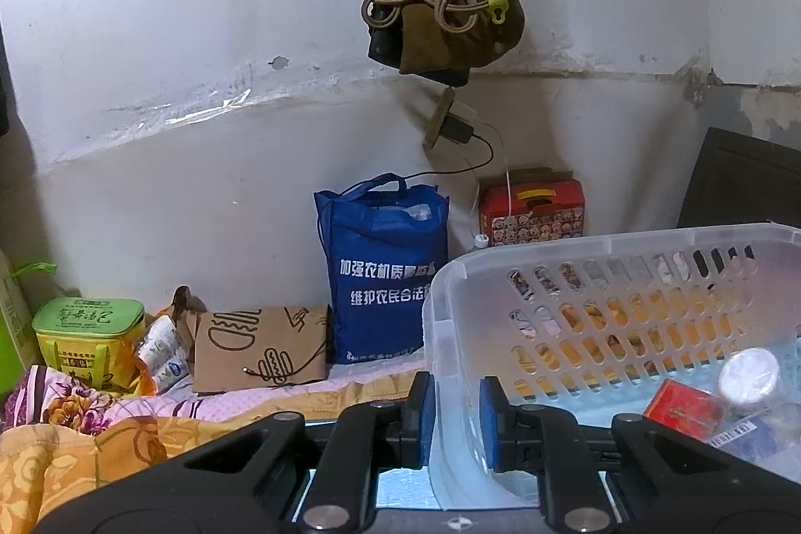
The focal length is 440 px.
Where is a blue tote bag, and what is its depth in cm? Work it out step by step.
Location: (384, 274)
Edges: (379, 176), (398, 354)
Size in the image = √((398 − 379)² + (354 − 176)²) = 179 px
Real size ≈ 38.9 cm
Depth = focal length × real size / size in the image = 440 × 38.9 / 179 = 95.6 cm
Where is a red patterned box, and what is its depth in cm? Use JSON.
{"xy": [532, 216], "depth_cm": 105.7}
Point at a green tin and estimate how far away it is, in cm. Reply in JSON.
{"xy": [89, 333], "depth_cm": 68.7}
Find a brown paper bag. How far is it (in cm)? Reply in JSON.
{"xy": [259, 349], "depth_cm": 90.3}
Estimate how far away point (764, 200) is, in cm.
97.4
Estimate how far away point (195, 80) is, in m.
0.720
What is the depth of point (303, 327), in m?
0.950
